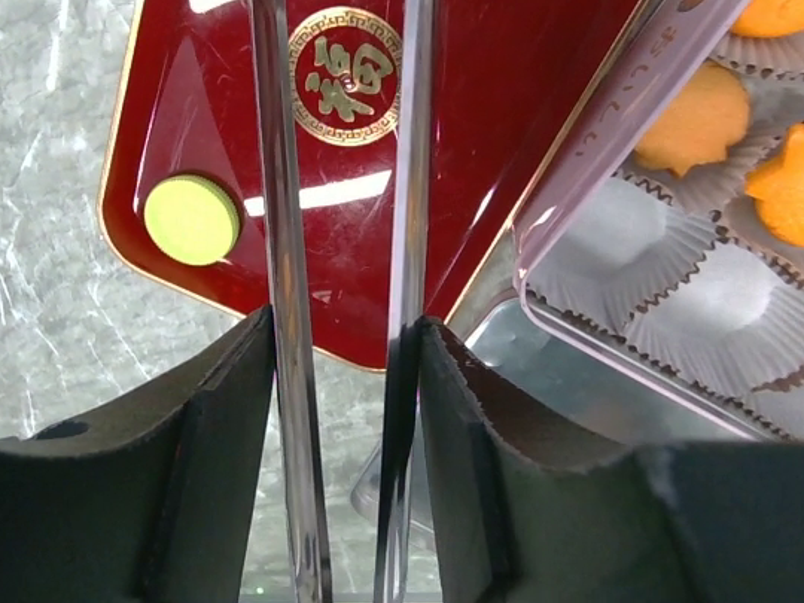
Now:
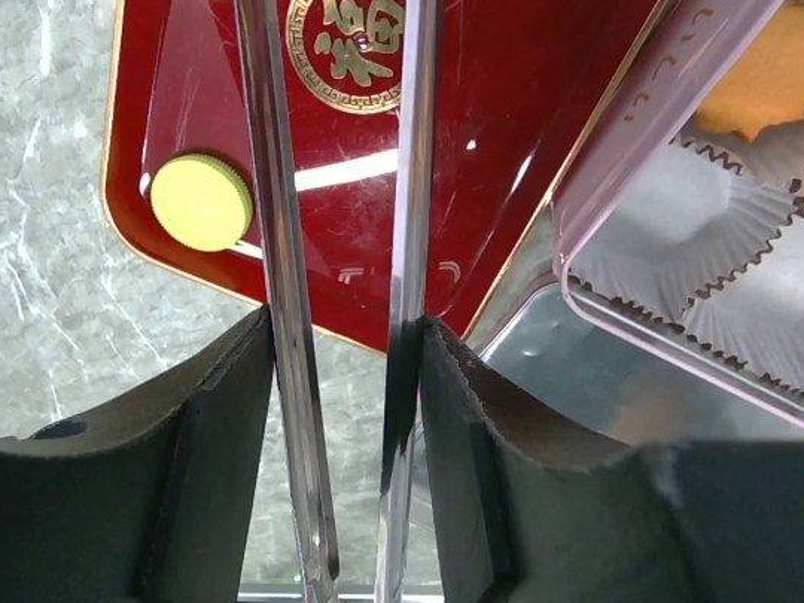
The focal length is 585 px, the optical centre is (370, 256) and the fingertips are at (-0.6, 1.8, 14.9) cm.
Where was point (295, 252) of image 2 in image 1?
[296, 258]
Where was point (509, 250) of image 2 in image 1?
[474, 269]
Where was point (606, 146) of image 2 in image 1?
[560, 177]
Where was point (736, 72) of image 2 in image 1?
[668, 118]
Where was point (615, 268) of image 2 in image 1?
[567, 285]
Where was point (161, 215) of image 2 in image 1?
[152, 229]
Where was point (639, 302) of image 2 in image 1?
[587, 315]
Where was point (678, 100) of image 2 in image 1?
[620, 138]
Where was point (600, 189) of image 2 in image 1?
[554, 214]
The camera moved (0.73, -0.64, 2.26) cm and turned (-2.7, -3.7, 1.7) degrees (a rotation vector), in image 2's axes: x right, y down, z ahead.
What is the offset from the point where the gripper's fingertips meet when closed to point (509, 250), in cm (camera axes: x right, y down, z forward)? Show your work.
In image 1: (474, 269)
Lens distortion: small, but the parallax is too slight for a reliable depth
Estimated depth ≈ 23.6 cm
Right of the camera = (x - centre x) * depth / focal length = (509 - 370) * 23.6 / 585 = 5.6 cm
Down from the camera = (y - centre y) * depth / focal length = (250 - 256) * 23.6 / 585 = -0.2 cm
From the fingertips = (right, down, depth) - fingertips = (5.6, -0.2, 23.6) - (-0.6, 1.8, 14.9) = (6.2, -2.0, 8.7) cm
Would the fingertips close on that exact spot? no
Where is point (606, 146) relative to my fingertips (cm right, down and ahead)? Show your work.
In image 1: (560, 177)
Lens distortion: small
Without the rotation = (560, 177) rotated by (2.7, 3.7, -1.7) degrees = (601, 140)
Disparity in y = 140 - 146 = -6 px, too small to triangulate
Estimated depth ≈ 18.6 cm
Right of the camera = (x - centre x) * depth / focal length = (606 - 370) * 18.6 / 585 = 7.5 cm
Down from the camera = (y - centre y) * depth / focal length = (146 - 256) * 18.6 / 585 = -3.5 cm
From the fingertips = (right, down, depth) - fingertips = (7.5, -3.5, 18.6) - (-0.6, 1.8, 14.9) = (8.1, -5.3, 3.7) cm
Would the fingertips close on that exact spot? no
